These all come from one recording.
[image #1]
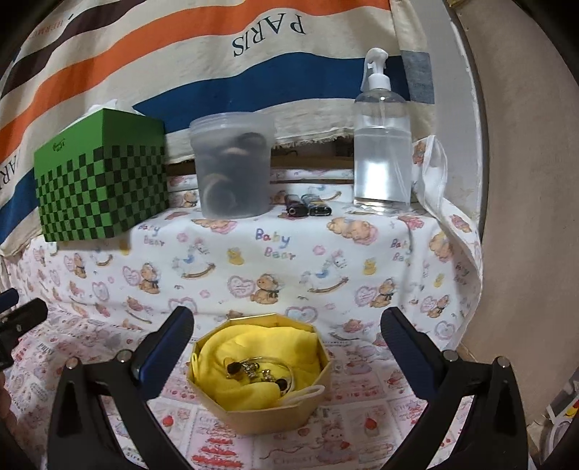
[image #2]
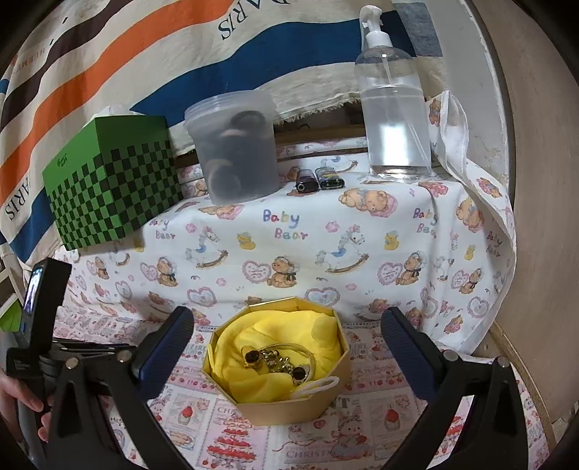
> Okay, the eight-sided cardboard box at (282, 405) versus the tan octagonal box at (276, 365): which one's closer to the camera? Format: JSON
{"value": "eight-sided cardboard box"}
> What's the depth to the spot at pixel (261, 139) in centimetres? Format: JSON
{"value_cm": 19.0}
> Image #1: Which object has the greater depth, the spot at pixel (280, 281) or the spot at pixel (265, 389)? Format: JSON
{"value": "spot at pixel (280, 281)"}
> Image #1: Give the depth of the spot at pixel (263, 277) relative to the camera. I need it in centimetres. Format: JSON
{"value_cm": 21.4}
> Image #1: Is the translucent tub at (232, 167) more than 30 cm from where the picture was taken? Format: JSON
{"value": false}
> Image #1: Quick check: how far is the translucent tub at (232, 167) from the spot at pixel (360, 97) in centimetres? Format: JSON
{"value_cm": 16.6}
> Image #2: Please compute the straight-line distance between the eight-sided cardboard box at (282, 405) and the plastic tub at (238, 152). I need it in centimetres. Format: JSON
{"value_cm": 20.4}
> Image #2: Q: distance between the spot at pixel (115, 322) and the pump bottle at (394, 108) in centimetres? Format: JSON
{"value_cm": 47.8}
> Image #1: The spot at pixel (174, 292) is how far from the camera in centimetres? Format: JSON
{"value_cm": 21.4}
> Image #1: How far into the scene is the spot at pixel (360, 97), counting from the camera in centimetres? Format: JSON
{"value_cm": 20.3}
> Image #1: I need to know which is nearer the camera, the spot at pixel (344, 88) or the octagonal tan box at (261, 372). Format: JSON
{"value": "octagonal tan box at (261, 372)"}
